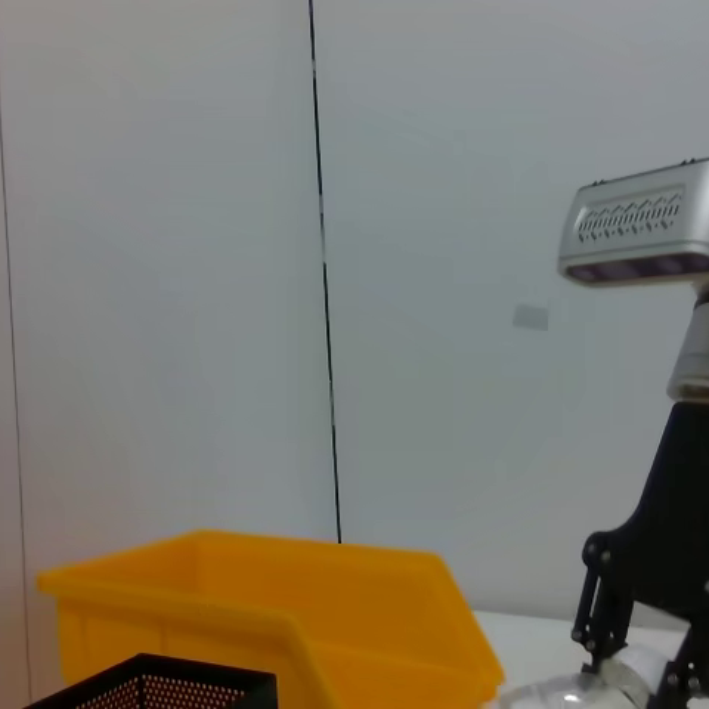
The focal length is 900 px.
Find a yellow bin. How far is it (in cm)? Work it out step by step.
Location: (358, 627)
Edges: (57, 600), (488, 644)
Apparent span = √((488 − 57)² + (644 − 600)²) = 433 px
Real span ≈ 23.4 cm
Depth = focal length × real span / apparent span = 900 × 23.4 / 433 = 48.6 cm
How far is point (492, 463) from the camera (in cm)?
81.2
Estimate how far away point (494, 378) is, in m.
0.809
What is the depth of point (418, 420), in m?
0.846
